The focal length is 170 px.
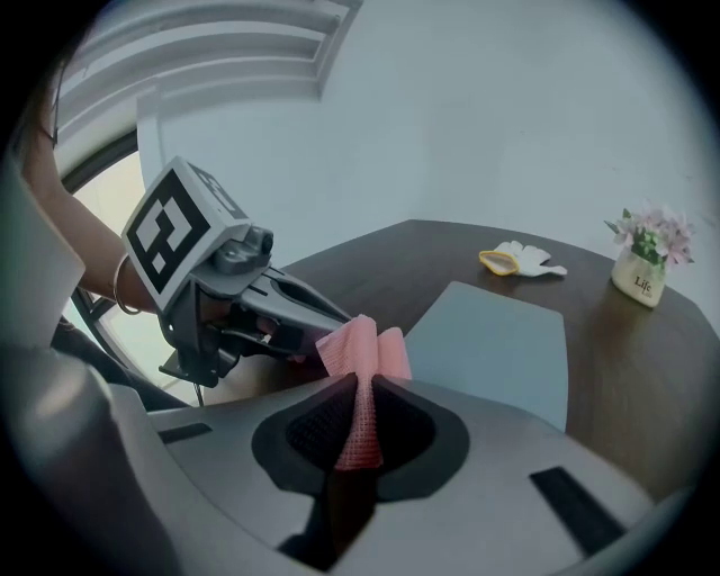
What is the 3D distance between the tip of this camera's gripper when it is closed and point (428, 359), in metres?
0.075

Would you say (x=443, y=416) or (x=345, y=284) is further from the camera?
(x=345, y=284)

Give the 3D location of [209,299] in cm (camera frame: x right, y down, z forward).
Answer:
(-9.8, 0.6, 8.7)

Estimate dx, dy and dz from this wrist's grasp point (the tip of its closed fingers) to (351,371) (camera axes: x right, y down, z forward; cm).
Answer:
(-0.1, 0.4, 0.6)

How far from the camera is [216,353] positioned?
0.104 m

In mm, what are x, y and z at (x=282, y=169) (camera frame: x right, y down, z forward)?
(-372, -554, 650)

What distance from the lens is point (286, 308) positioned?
11.0 centimetres

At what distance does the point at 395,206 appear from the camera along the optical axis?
0.795 meters

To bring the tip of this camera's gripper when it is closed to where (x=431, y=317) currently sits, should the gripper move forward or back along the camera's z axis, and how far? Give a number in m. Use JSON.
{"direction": "forward", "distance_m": 0.079}

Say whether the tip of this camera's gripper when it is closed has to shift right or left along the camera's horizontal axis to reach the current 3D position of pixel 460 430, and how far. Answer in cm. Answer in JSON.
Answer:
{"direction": "right", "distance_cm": 3.9}

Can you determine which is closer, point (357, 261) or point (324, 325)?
point (324, 325)

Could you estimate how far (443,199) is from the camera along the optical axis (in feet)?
1.976

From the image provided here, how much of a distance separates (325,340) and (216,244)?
9.9cm

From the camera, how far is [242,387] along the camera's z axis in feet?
0.507

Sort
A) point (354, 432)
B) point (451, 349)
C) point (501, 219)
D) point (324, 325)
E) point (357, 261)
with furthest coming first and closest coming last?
point (501, 219) → point (357, 261) → point (451, 349) → point (324, 325) → point (354, 432)

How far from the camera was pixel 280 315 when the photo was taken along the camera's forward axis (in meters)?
0.102

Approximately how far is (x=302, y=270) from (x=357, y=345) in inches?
13.81

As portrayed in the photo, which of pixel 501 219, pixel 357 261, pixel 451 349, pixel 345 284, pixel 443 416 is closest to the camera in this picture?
pixel 443 416

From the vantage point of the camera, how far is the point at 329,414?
71 millimetres

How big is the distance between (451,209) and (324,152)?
652 millimetres

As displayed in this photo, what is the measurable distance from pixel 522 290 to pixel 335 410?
11.45 inches

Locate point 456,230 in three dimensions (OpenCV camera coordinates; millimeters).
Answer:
(308, -199, 514)

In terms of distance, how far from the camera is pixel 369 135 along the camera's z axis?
69.0 centimetres

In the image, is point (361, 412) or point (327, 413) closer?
point (327, 413)

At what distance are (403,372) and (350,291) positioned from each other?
18.4 cm

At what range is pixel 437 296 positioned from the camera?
0.769 ft

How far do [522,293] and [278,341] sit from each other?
31.0 centimetres
